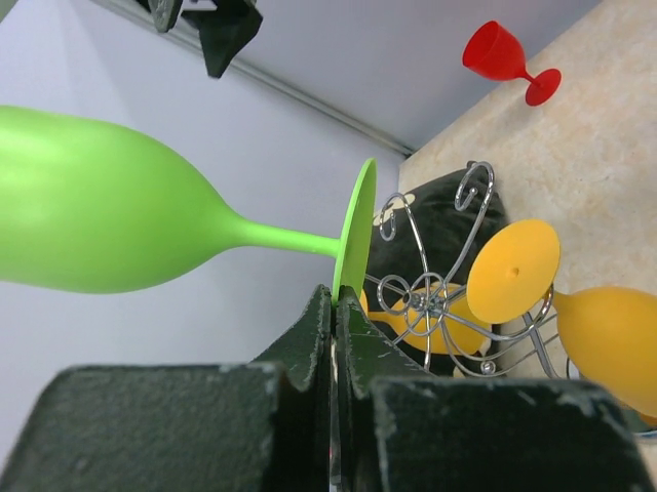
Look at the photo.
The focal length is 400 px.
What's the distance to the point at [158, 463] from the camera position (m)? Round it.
Approx. 0.03 meters

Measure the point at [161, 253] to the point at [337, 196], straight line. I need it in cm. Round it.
Approx. 88 centimeters

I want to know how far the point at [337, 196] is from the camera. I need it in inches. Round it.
Approx. 40 inches

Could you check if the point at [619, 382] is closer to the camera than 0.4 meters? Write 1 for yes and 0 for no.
1

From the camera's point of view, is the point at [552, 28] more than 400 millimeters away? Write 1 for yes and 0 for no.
1

